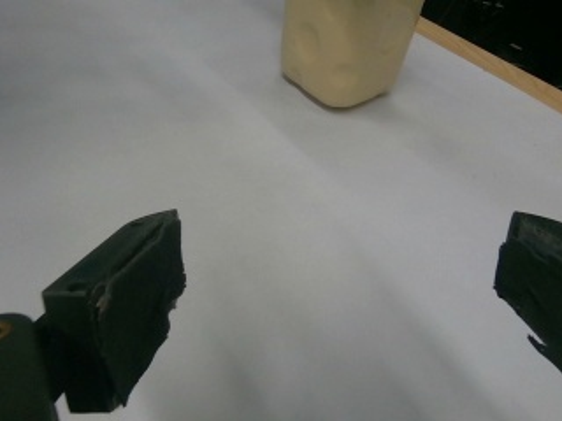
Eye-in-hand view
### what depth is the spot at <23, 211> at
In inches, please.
8.5 inches.

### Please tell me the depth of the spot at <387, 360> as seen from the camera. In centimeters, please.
17.8 centimeters.

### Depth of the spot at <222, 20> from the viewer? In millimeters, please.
397 millimeters.

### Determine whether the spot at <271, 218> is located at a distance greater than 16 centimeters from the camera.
Yep.

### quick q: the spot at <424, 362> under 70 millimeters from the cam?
Nope.

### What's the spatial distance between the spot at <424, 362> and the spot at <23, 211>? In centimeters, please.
22.5 centimeters.

